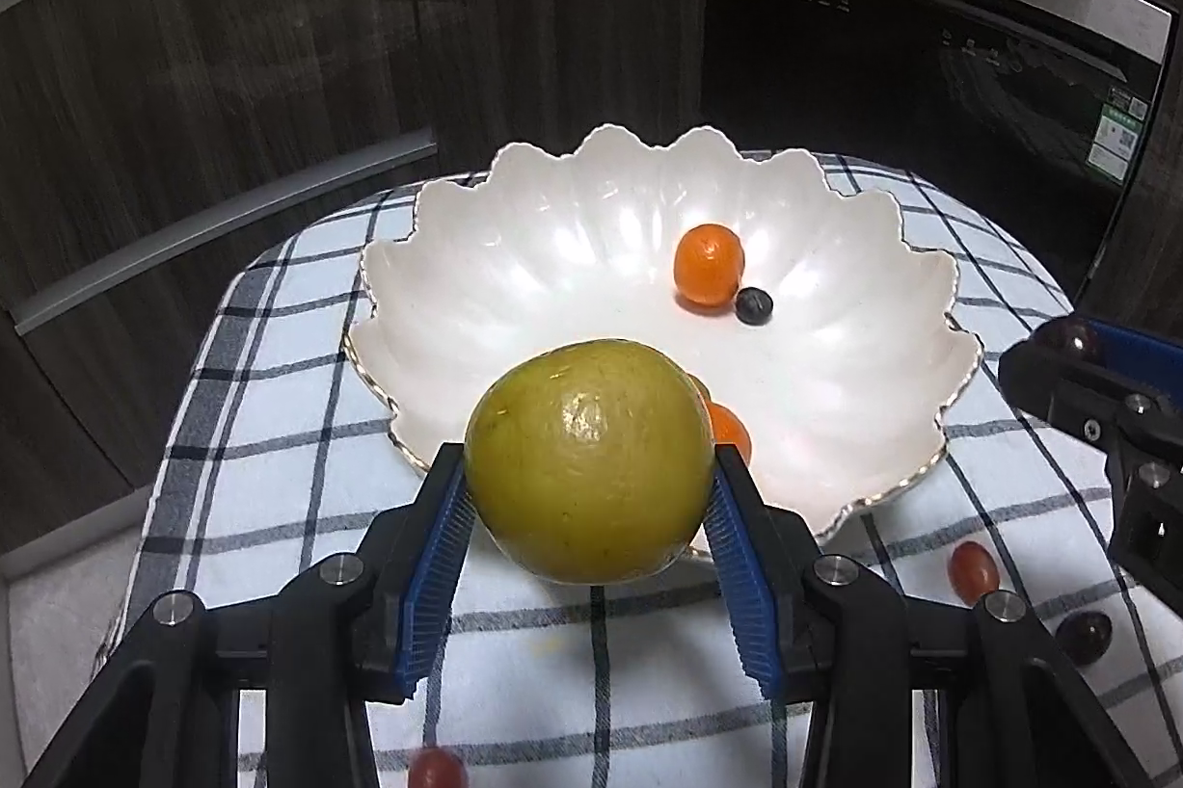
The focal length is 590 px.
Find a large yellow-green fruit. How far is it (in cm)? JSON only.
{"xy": [589, 459], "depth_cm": 9.2}
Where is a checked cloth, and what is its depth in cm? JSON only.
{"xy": [284, 425], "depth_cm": 27.3}
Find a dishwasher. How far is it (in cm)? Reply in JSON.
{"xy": [932, 77], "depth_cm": 52.2}
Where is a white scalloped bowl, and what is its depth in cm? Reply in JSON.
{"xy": [498, 249], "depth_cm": 33.7}
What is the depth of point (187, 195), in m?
0.54
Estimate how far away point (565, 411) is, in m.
0.10
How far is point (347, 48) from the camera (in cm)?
56.6
